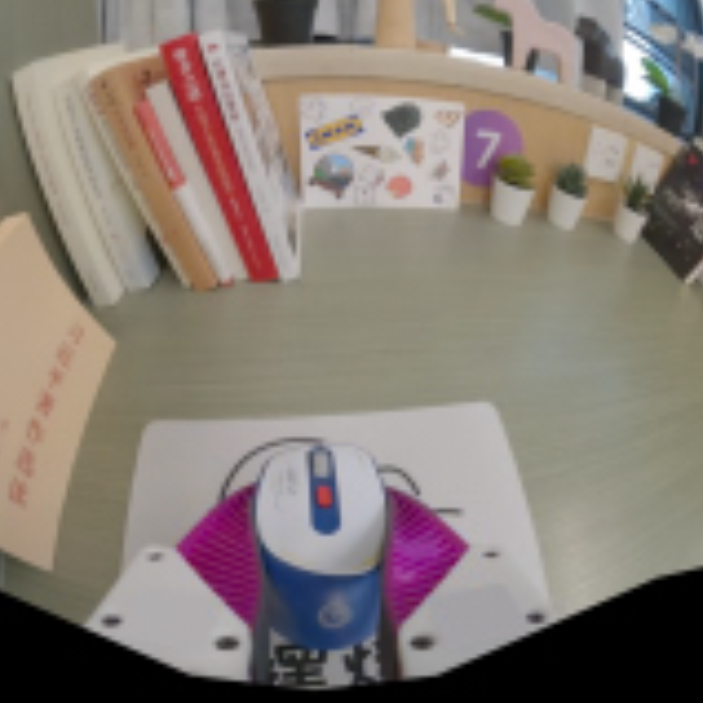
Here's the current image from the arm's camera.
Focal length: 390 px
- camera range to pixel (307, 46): 36.1 cm
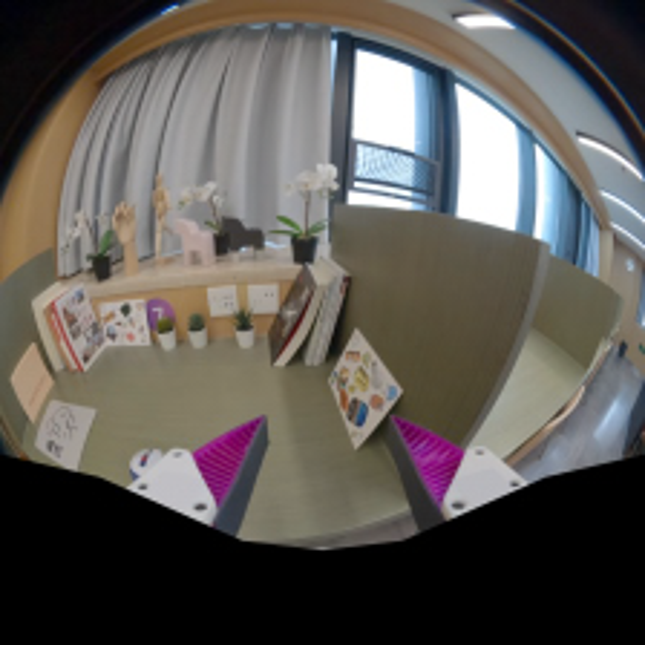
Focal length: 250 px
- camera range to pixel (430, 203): 125.1 cm
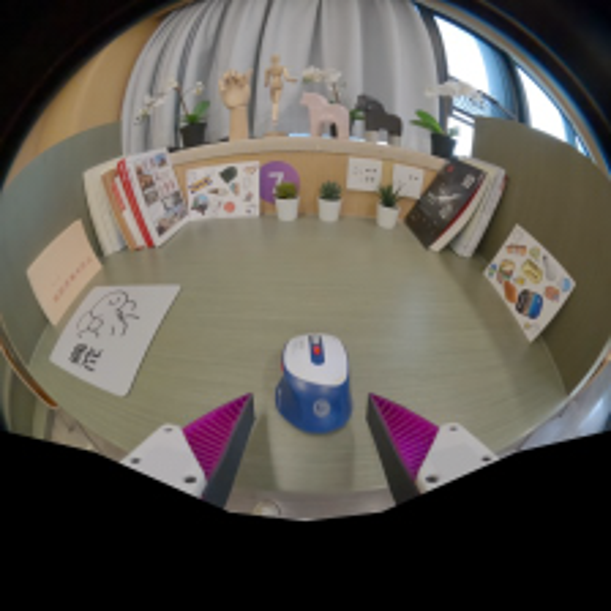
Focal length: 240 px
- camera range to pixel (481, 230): 42.1 cm
